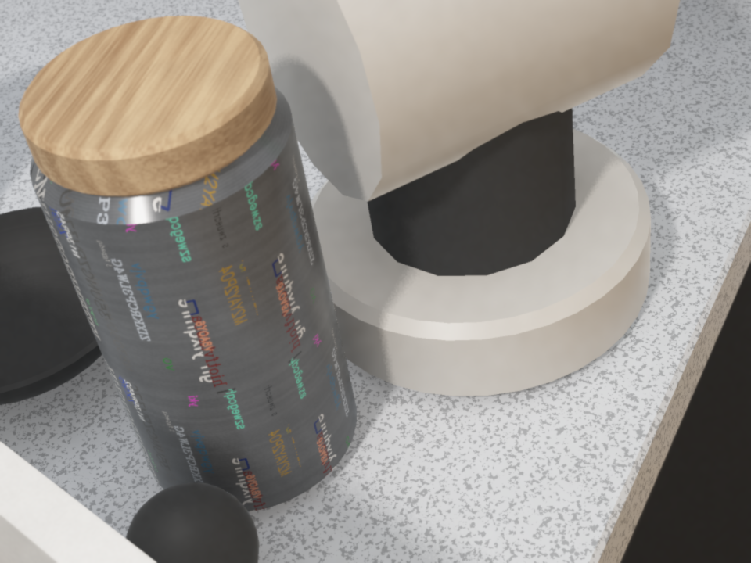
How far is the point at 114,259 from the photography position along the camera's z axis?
0.313 meters

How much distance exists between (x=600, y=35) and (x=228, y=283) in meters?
0.132

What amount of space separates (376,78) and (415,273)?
10.4 centimetres

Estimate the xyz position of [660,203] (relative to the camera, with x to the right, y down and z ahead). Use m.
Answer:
(0.113, -0.031, 0.476)

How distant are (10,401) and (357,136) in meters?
0.164

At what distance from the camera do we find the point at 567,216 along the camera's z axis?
16.42 inches

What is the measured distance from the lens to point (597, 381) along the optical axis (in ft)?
1.349

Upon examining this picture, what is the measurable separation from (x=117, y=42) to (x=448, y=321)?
0.452 ft

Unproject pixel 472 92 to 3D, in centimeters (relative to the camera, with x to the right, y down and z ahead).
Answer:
(2.8, -5.4, 34.0)

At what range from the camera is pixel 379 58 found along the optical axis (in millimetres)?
321

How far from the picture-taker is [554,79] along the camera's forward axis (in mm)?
356

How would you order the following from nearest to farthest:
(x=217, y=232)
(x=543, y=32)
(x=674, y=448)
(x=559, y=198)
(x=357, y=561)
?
(x=217, y=232) < (x=543, y=32) < (x=357, y=561) < (x=559, y=198) < (x=674, y=448)

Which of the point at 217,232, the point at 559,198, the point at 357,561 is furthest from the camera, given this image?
the point at 559,198

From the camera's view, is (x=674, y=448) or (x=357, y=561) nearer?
(x=357, y=561)

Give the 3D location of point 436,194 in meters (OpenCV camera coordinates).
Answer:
(0.020, -0.028, 0.386)

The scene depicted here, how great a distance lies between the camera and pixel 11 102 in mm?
603

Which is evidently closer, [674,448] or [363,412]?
[363,412]

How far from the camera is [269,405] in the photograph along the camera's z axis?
13.99 inches

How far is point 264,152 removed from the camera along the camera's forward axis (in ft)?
1.032

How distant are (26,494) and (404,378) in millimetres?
183

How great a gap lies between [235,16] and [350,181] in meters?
0.293

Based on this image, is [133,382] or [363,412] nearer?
[133,382]

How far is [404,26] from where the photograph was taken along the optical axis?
322mm
